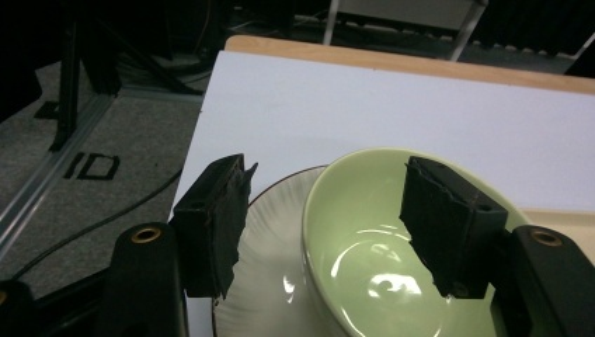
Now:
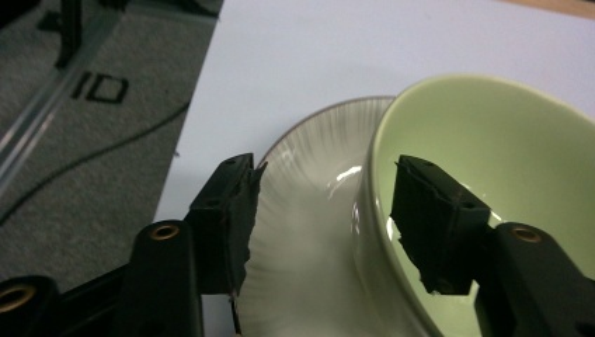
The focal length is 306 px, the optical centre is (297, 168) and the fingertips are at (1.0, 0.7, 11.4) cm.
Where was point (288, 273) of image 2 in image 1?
[261, 312]
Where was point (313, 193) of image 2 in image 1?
[280, 247]
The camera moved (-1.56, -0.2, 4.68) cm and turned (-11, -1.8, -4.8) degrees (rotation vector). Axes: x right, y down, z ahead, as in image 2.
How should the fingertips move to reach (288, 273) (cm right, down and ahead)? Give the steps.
In image 1: (261, 312)
Lens distortion: small
With the camera's turn undone = (261, 312) rotated by (11, 1.8, 4.8) degrees = (264, 242)
Parallax in y = 242 - 273 = -31 px
Pixels from centre = 242 - 168 = 74 px
Depth = (focal length * move down - pixels from centre * move ahead) / parallax = (306 * (-0.2) - 74 * 4.68) / (-31) = (-61.2 - 346.32) / (-31) = -407.52 / (-31) = 13.1 cm
Right of the camera = (x - centre x) * depth / focal length = (288 - 297) * 13.1 / 306 = -0.4 cm
Down from the camera = (y - centre y) * depth / focal length = (273 - 168) * 13.1 / 306 = 4.5 cm
Offset = (right, down, depth) - fingertips = (-0.4, 4.5, 13.1) - (1.0, 0.7, 11.4) = (-1.4, 3.8, 1.7) cm
Between the fingers? no
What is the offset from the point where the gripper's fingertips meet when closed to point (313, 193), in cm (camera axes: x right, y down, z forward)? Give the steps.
In image 1: (280, 247)
Lens distortion: small
With the camera's turn undone = (280, 247) rotated by (11, 1.8, 4.8) degrees = (286, 185)
Parallax in x = 286 - 313 = -27 px
Pixels from centre = 286 - 297 = -11 px
Depth = (focal length * move right - pixels from centre * move ahead) / parallax = (306 * (-1.56) - (-11) * 4.68) / (-27) = (-477.36 - (-51.48)) / (-27) = -425.88 / (-27) = 15.8 cm
Right of the camera = (x - centre x) * depth / focal length = (313 - 297) * 15.8 / 306 = 0.8 cm
Down from the camera = (y - centre y) * depth / focal length = (193 - 168) * 15.8 / 306 = 1.3 cm
Offset = (right, down, depth) - fingertips = (0.8, 1.3, 15.8) - (1.0, 0.7, 11.4) = (-0.2, 0.6, 4.4) cm
Between the fingers? no
